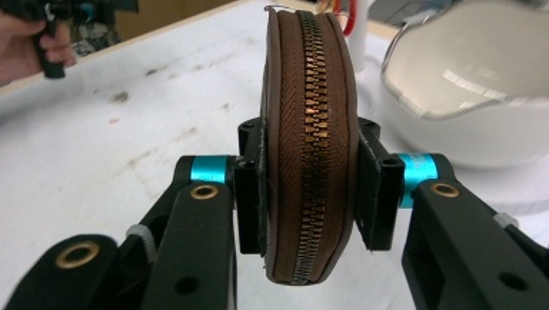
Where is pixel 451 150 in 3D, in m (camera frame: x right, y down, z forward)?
(0.118, -0.003, 0.203)

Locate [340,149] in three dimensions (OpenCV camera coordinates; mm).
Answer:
(20, -2, 92)

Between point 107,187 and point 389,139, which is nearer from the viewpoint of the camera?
point 389,139

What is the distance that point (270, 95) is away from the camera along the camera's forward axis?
0.320ft

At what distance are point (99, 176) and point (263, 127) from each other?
267 millimetres

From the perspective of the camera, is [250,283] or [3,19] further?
[3,19]

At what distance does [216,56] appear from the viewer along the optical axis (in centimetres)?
47.8

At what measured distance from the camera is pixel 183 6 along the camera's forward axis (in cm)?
111.7

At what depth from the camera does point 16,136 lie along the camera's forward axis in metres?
0.39

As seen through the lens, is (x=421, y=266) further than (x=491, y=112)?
No

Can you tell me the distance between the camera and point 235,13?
0.61 meters

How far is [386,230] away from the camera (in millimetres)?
89

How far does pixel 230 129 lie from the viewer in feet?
1.10

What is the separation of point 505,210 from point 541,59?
10.2 cm

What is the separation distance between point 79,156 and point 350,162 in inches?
13.28

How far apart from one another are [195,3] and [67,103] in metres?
0.84

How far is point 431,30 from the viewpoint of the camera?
25.1 cm

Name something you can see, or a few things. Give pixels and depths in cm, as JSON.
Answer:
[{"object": "brown zip pouch", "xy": [308, 147], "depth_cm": 9.1}]
